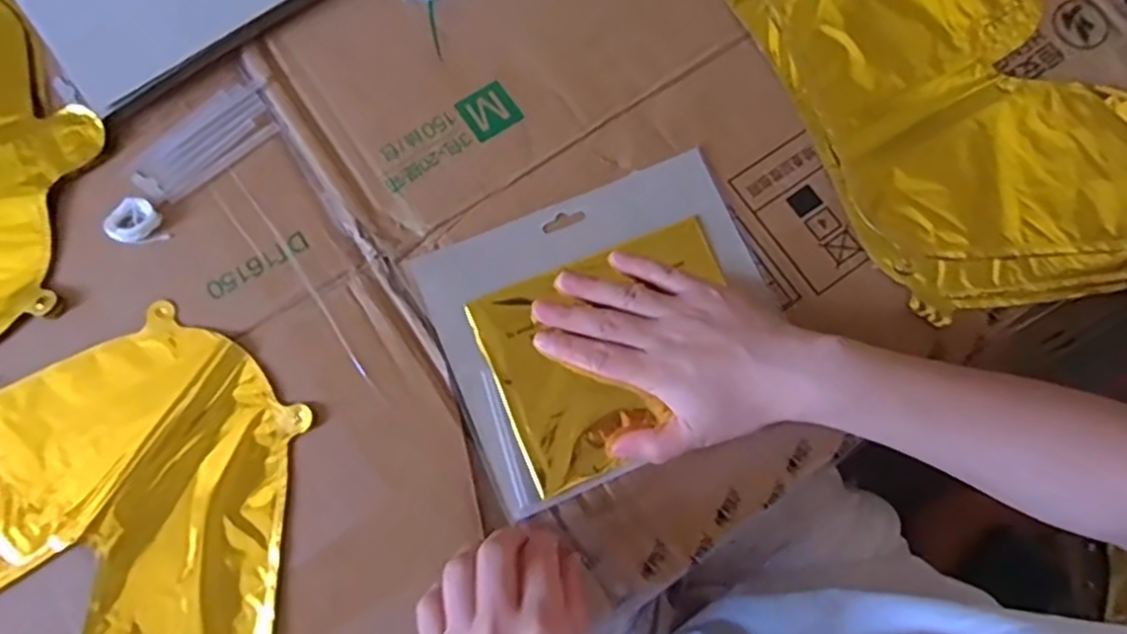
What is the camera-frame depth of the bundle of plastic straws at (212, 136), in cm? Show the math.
Opposite edges: (139, 188), (265, 100)
True span across the line of sight ~ 9.6 cm
Apparent span = sqrt((265 - 139)**2 + (188 - 100)**2) = 154 px
Focal length ~ 710 px
Depth = focal length * true span / apparent span = 710 * 9.6 / 154 = 44.3 cm
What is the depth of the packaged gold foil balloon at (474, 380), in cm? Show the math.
Opposite edges: (461, 399), (762, 277)
True span across the line of sight ~ 19.4 cm
Apparent span = sqrt((762 - 461)**2 + (399 - 277)**2) = 325 px
Depth = focal length * true span / apparent span = 710 * 19.4 / 325 = 42.4 cm
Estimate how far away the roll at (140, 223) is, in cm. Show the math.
Opposite edges: (104, 233), (169, 233)
True span across the line of sight ~ 3.9 cm
Apparent span = 169 - 104 = 65 px
Depth = focal length * true span / apparent span = 710 * 3.9 / 65 = 42.6 cm
